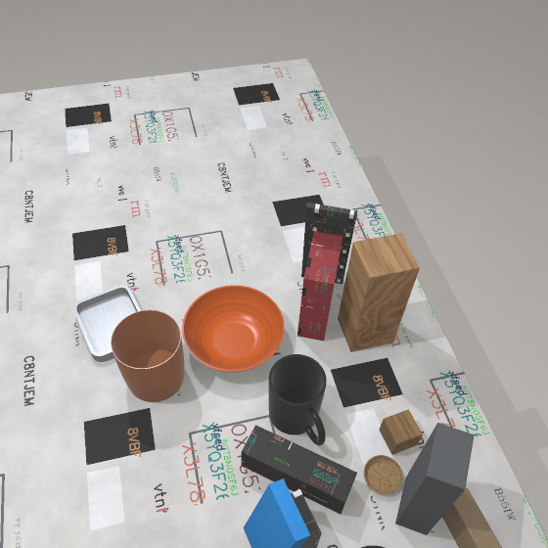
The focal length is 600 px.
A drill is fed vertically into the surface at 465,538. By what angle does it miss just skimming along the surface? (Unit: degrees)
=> 0
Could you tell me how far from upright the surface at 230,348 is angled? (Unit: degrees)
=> 90
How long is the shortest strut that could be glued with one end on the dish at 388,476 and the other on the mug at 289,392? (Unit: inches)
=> 2.7
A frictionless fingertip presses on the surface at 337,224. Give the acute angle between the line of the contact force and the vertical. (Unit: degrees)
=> 80
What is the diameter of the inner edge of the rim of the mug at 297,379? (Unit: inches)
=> 2.8
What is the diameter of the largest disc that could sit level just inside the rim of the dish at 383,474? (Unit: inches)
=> 2.0
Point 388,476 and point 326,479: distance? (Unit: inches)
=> 4.2
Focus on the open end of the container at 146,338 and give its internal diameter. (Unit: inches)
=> 3.7
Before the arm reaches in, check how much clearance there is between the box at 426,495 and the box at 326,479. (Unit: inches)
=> 2.6
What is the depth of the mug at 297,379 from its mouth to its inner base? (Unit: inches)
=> 3.8
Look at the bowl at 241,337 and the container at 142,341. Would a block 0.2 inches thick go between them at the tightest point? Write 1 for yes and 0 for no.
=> 1
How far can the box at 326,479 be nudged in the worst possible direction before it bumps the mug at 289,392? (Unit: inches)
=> 0.6
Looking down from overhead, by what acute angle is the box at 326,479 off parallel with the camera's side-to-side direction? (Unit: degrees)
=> 26
